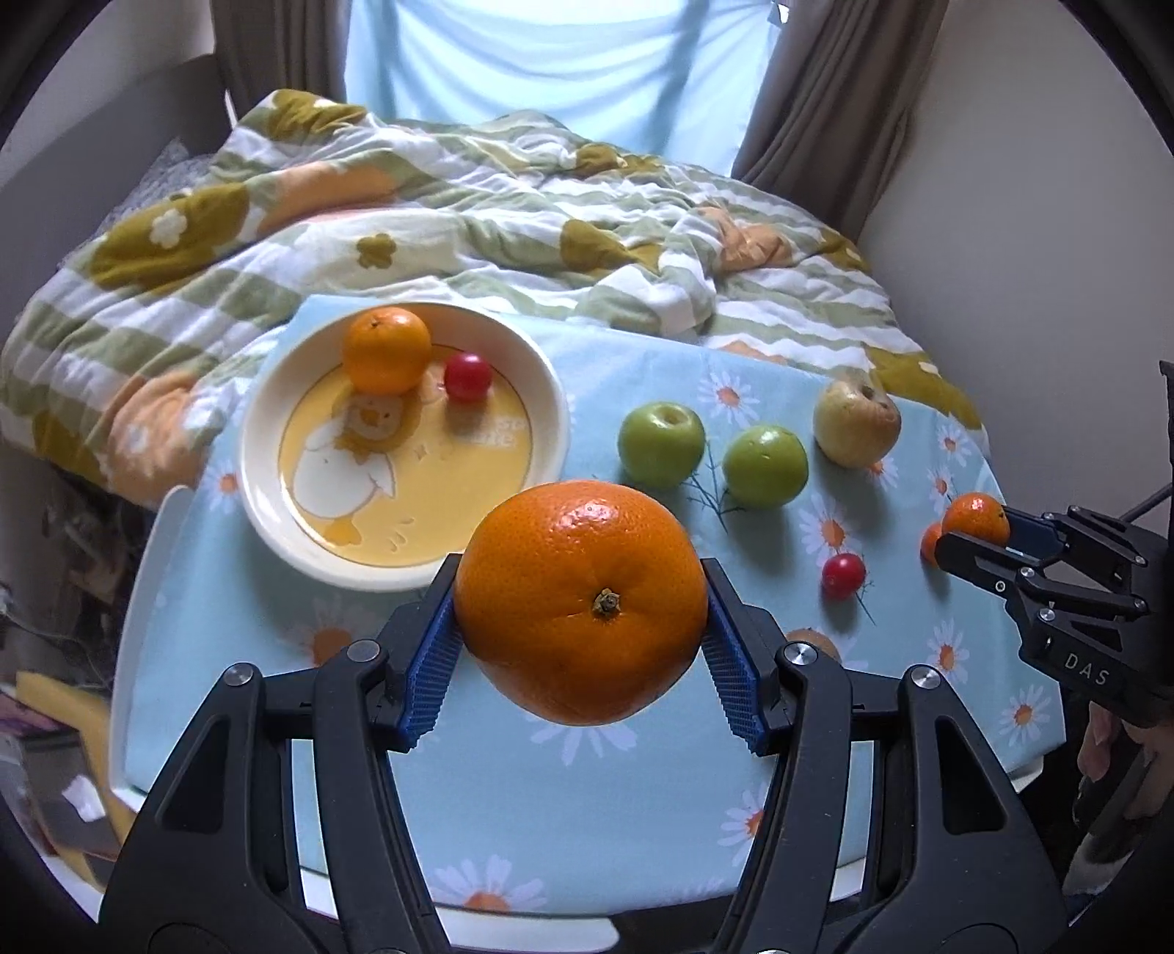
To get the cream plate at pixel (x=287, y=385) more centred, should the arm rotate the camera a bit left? yes
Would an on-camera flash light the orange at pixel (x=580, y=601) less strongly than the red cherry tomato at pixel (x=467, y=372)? no
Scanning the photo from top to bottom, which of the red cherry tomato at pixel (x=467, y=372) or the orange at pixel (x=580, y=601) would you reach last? the orange
